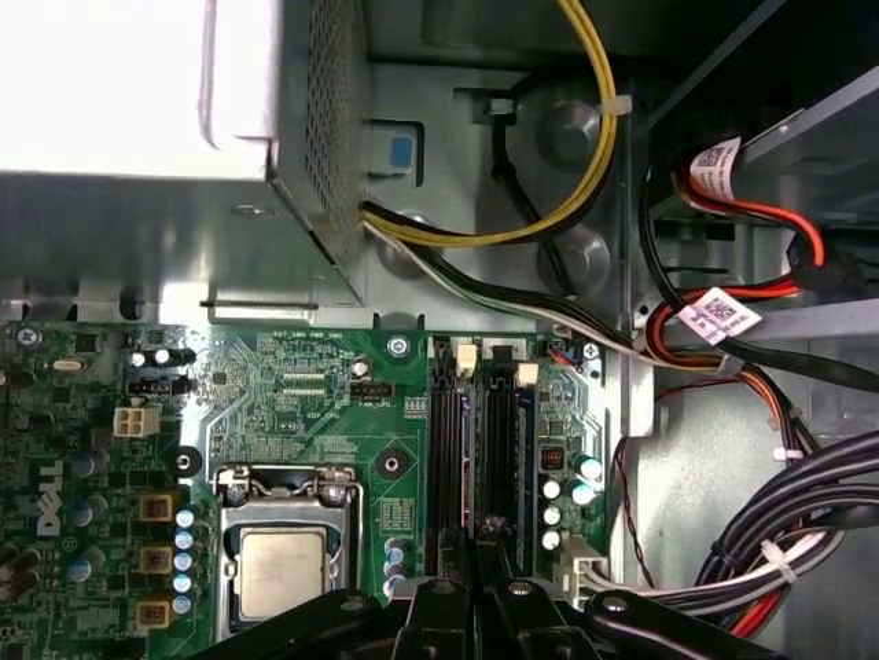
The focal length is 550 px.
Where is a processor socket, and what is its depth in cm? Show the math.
Location: (282, 569)
Edge pixels: (239, 574), (323, 574)
Size in pixels = 323 - 239 = 84 px
Physical size ≈ 2.9 cm
Distance = focal length × physical size / size in pixels = 550 × 2.9 / 84 = 19.0 cm
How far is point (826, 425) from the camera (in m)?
0.166
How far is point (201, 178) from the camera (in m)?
0.061
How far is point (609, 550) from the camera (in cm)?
20.7
